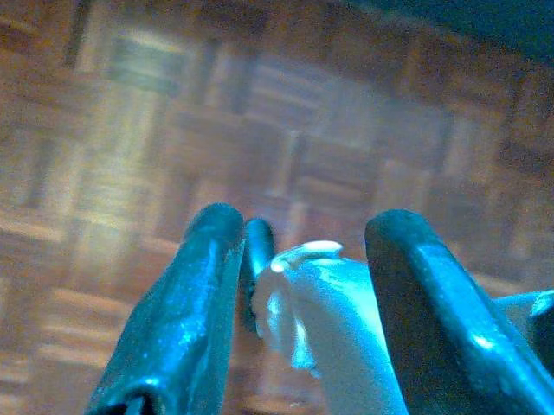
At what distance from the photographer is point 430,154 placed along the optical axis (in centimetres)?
69.7

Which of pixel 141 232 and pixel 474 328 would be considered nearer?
pixel 474 328

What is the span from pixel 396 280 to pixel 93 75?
68.3 cm

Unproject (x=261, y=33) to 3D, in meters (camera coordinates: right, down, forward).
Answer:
(-0.028, -0.317, 0.643)

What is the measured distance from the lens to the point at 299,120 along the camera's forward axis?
0.658 m

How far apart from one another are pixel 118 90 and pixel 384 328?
657mm

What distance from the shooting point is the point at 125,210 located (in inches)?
24.60

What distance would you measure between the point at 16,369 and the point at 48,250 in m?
0.215

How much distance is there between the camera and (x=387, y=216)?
0.095m

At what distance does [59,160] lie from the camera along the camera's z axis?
0.608 metres

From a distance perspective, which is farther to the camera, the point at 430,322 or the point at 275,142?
the point at 275,142

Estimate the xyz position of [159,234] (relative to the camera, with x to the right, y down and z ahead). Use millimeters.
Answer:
(-212, 53, 633)

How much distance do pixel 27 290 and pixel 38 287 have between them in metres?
0.019

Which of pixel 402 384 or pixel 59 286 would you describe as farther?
pixel 59 286

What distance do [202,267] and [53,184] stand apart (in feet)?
2.170

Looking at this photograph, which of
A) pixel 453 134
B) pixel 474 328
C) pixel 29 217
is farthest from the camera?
pixel 453 134

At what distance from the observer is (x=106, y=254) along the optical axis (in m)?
0.623

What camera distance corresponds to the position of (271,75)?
2.127 feet

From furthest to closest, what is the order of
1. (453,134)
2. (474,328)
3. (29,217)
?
(453,134), (29,217), (474,328)

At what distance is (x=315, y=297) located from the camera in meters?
0.215

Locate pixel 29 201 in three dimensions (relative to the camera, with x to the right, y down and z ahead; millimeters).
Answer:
(-427, -7, 604)

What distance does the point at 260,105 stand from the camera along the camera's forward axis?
648mm

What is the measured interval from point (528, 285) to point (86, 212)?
89.8 centimetres
